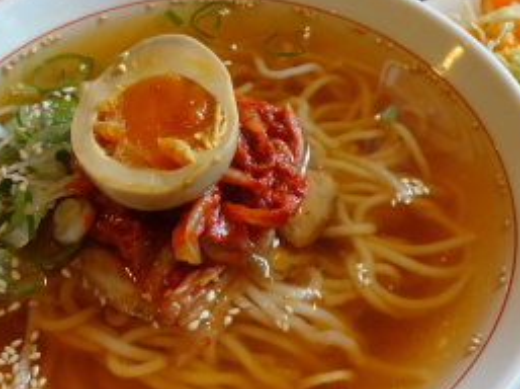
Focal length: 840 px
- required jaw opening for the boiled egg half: 44 millimetres
